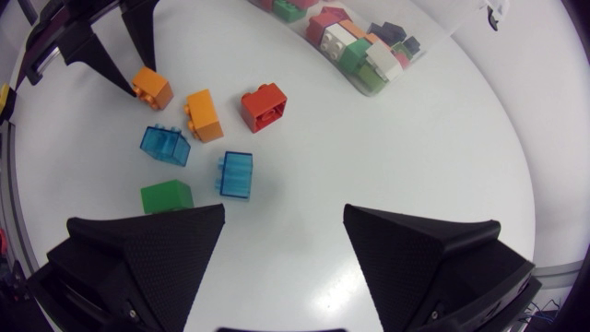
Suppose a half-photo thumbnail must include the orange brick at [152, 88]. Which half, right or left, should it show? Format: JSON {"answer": "left"}
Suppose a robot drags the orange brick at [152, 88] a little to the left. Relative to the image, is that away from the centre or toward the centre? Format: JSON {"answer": "away from the centre"}
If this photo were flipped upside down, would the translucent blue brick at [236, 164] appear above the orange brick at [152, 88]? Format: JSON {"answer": "yes"}
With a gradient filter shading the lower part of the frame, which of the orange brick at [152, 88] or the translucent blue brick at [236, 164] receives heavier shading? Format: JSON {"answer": "the translucent blue brick"}
